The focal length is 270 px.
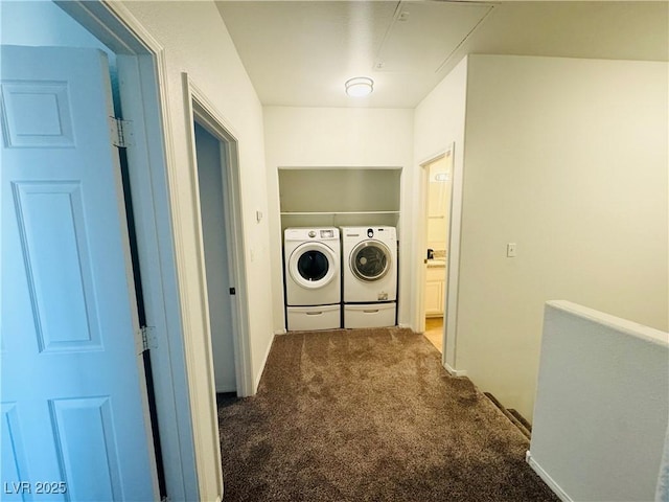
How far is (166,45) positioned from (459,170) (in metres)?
2.07

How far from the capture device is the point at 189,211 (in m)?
1.13

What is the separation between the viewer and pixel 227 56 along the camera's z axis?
1704 mm

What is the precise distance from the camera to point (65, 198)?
0.89 m

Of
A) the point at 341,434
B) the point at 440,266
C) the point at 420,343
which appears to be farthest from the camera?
the point at 440,266

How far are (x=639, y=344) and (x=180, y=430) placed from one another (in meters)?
1.81

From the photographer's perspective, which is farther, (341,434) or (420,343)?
(420,343)

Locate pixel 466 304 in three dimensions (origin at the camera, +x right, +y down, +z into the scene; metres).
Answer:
(1.14, 0.47, 2.29)

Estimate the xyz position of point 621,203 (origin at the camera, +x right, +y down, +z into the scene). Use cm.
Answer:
(251, -42, 232)

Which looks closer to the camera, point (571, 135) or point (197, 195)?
point (197, 195)

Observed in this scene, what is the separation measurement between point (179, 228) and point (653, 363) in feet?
5.93

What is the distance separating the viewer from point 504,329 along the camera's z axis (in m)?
2.35

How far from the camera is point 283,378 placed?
94.3 inches

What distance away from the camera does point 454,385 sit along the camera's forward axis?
226 cm

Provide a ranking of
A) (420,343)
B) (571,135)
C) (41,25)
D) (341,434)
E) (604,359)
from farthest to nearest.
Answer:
1. (420,343)
2. (571,135)
3. (341,434)
4. (604,359)
5. (41,25)

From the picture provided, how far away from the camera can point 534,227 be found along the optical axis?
7.39 ft

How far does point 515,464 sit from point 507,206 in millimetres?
1788

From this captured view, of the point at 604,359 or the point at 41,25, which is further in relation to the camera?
the point at 604,359

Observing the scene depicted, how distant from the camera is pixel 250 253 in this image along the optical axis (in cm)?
218

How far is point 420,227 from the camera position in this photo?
309 centimetres

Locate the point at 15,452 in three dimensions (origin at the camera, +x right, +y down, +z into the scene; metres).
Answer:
(-1.20, 0.76, 0.99)

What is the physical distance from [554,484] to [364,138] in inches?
124

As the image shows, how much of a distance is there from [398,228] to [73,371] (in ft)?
10.2
